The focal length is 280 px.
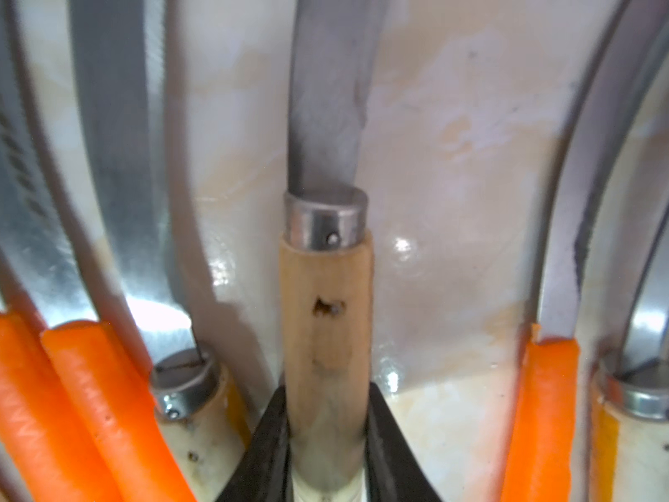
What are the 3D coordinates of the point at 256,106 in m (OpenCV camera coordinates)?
(-0.017, -0.029, 0.060)

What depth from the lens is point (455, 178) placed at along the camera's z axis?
0.230 feet

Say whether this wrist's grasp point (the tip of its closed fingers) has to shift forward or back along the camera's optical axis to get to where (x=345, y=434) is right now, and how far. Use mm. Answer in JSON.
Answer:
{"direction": "back", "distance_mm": 23}

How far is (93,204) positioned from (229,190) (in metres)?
0.03

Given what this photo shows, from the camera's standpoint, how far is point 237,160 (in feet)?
0.21

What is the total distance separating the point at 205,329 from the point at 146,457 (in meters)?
0.04

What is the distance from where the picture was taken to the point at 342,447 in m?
0.07

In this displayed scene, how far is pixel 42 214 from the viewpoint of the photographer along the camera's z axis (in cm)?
6.3

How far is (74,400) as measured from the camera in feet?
0.25

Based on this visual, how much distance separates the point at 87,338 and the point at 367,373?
0.242 ft

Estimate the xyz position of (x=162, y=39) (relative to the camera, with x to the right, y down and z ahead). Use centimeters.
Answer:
(-3.4, -3.9, 5.4)

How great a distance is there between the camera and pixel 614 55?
0.06 meters

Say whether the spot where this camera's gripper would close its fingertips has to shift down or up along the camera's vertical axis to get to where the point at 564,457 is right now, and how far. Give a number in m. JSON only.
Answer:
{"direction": "down", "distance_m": 0.020}

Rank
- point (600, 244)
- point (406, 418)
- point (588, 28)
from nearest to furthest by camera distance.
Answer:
point (588, 28), point (600, 244), point (406, 418)

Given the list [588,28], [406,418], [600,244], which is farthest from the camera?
[406,418]

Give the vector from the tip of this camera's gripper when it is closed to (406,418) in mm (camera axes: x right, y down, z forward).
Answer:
(28, 9, 9)

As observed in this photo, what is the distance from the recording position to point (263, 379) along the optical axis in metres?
0.09

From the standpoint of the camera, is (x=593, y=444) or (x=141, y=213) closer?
(x=141, y=213)

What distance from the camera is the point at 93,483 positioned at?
0.299 feet

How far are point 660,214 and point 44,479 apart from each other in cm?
19.0

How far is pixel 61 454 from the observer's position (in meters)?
0.08

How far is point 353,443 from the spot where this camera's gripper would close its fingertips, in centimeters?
2.2

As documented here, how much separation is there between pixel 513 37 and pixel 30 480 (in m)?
0.17

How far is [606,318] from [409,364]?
0.06m

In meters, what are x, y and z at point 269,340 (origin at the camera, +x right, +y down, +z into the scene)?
(-0.020, 0.025, 0.086)

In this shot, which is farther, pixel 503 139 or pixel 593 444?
pixel 593 444

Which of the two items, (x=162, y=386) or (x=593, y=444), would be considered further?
(x=593, y=444)
